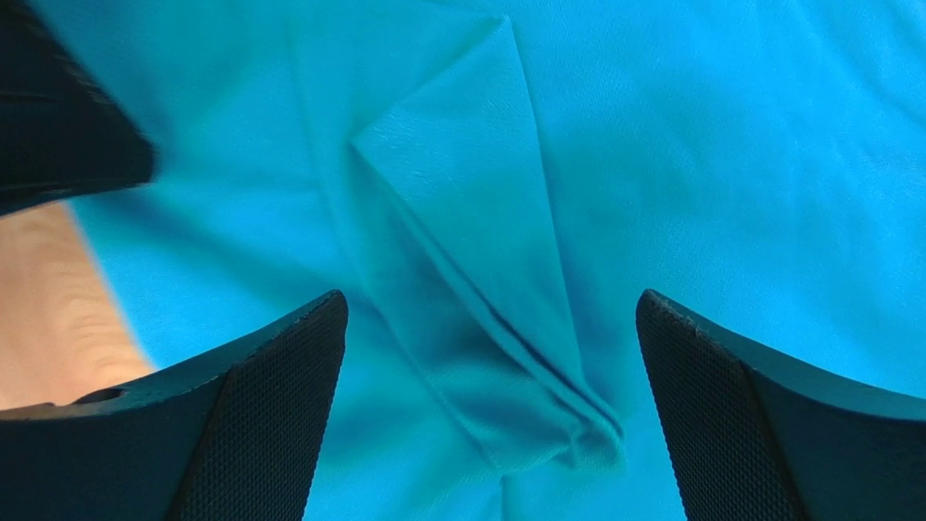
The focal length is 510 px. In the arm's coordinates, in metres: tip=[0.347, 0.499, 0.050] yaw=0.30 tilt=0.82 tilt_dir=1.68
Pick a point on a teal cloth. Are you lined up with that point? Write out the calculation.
Teal cloth: pixel (493, 137)
Going straight down, the gripper lands at: (479, 277)
Error right in the image ≈ 0.006 m
Error up in the image ≈ 0.049 m
Image right, in the arm's axes = (cos(yaw), sin(yaw)) = (cos(0.30), sin(0.30)) = (0.955, 0.296)
Image up, in the arm's axes = (-sin(yaw), cos(yaw)) = (-0.296, 0.955)
Move = error right × image right + error up × image up = 0.006 × (0.955, 0.296) + 0.049 × (-0.296, 0.955) = (-0.009, 0.049) m
New position = tip + move = (0.347, 0.499) + (-0.009, 0.049) = (0.338, 0.548) m
Length of the move = √((-0.009)² + 0.049²) = 0.050 m
Lined up (within 0.02 m)? 0.050 ≥ 0.02, so no
